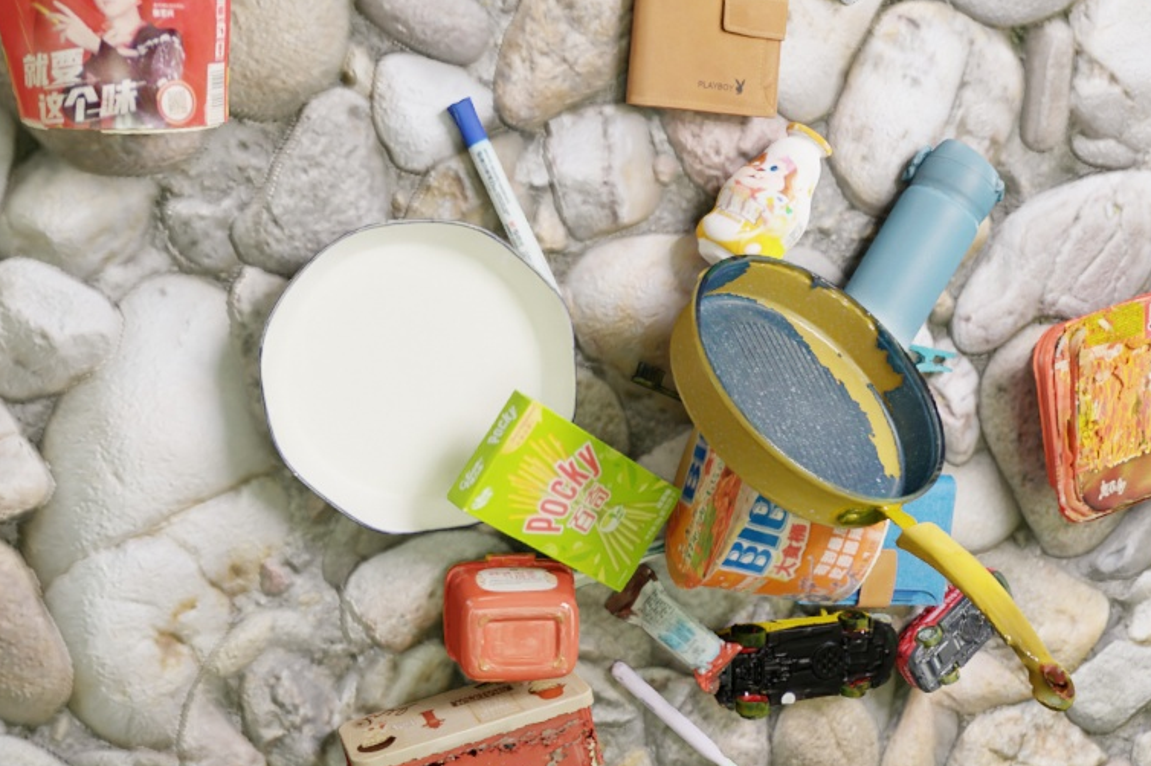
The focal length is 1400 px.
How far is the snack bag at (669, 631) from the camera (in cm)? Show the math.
Edges: (626, 585), (726, 668)
Real size: about 9.5 cm
Apparent size = sqrt((726 - 626)^2 + (668 - 585)^2) = 130 px
Distance = focal length * real size / apparent size = 1400 * 9.5 / 130 = 102.3 cm
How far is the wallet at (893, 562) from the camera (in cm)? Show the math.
Edges: (950, 475), (831, 607)
Real size: about 13.7 cm
Apparent size = sqrt((950 - 831)^2 + (607 - 475)^2) = 178 px
Distance = focal length * real size / apparent size = 1400 * 13.7 / 178 = 107.8 cm
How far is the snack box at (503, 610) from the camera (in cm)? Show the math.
Edges: (443, 617), (579, 617)
Real size: about 9.2 cm
Apparent size = 579 - 443 = 136 px
Distance = focal length * real size / apparent size = 1400 * 9.2 / 136 = 94.7 cm
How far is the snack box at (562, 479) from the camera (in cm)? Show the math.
Edges: (479, 443), (650, 548)
Real size: about 13.4 cm
Apparent size = sqrt((650 - 479)^2 + (548 - 443)^2) = 201 px
Distance = focal length * real size / apparent size = 1400 * 13.4 / 201 = 93.3 cm
